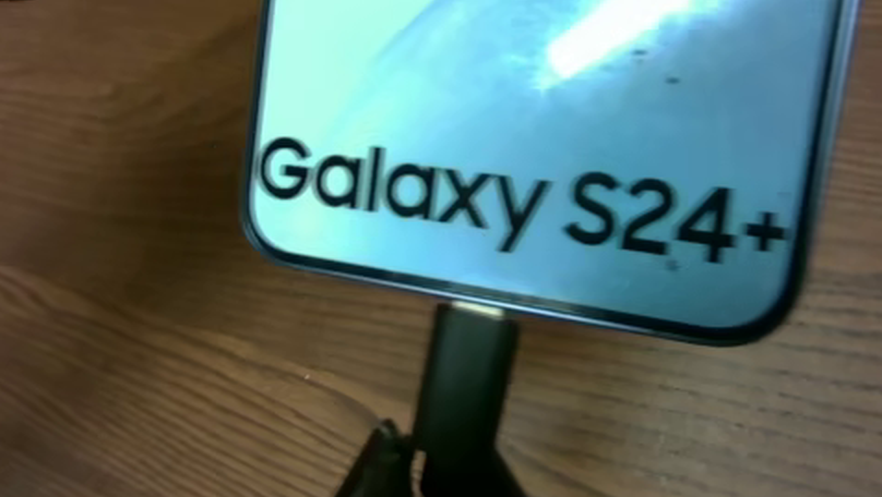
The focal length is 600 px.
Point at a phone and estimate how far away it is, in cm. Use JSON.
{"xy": [552, 78], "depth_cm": 7.5}
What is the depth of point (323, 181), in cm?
8.4
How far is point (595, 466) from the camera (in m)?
0.222
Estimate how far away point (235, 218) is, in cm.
30.5
